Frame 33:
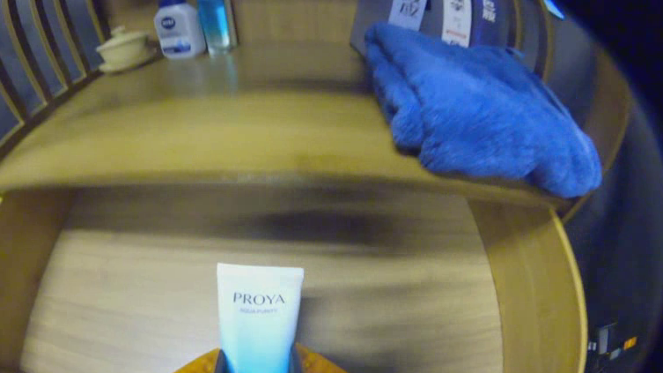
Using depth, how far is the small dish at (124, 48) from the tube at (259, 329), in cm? Approx. 42 centimetres.
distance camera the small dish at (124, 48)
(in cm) Approx. 28 centimetres.
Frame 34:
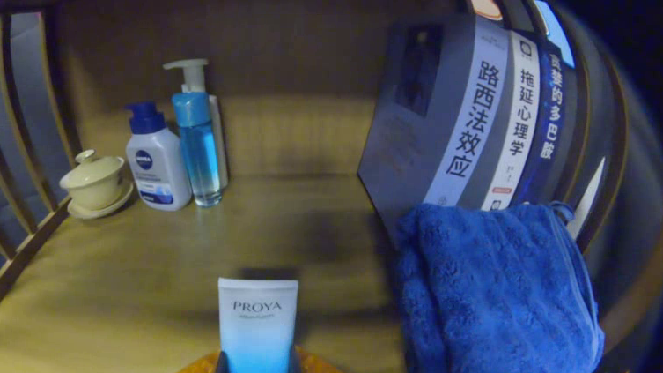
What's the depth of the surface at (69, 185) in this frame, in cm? Approx. 22 centimetres.
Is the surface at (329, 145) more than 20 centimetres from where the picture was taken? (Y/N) Y.
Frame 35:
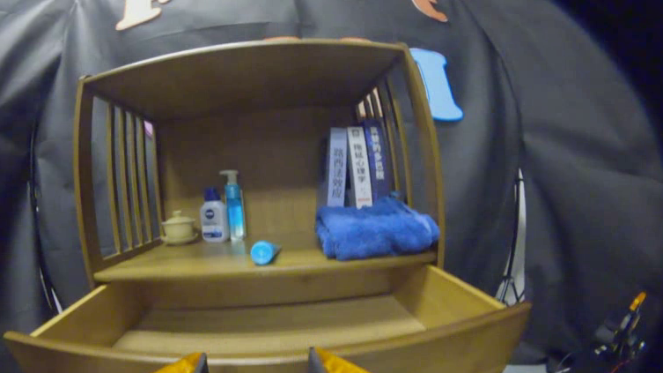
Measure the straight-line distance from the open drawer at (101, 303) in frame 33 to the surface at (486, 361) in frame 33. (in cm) Approx. 37 centimetres.
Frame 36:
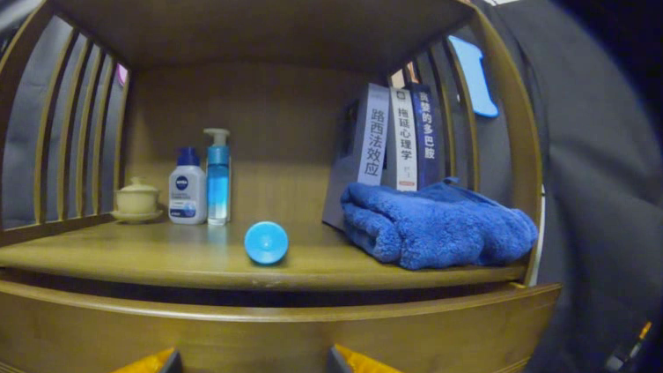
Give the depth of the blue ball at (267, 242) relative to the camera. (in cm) Approx. 20 centimetres.
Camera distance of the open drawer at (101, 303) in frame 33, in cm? Approx. 18 centimetres.
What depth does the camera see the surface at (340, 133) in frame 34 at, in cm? Approx. 37 centimetres.
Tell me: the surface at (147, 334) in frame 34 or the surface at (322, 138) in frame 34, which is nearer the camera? The surface at (147, 334) in frame 34.
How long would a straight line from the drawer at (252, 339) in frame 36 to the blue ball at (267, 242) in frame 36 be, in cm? Approx. 9 centimetres.
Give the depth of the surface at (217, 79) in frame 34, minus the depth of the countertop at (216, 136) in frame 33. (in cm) 12 centimetres.
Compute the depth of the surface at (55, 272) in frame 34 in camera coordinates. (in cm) Approx. 17 centimetres.
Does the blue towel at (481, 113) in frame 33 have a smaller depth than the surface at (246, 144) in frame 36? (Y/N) Y.
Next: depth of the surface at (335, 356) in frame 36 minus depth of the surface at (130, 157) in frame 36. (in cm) Approx. -35 centimetres.
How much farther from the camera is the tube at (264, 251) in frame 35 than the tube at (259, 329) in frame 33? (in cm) 27 centimetres.
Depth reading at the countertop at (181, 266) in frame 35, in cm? Approx. 37 centimetres.
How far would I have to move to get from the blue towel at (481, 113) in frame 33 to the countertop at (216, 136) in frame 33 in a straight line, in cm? Approx. 17 centimetres.
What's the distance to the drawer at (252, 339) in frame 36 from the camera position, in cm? Approx. 12 centimetres.
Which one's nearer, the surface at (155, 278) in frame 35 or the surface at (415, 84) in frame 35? The surface at (155, 278) in frame 35.
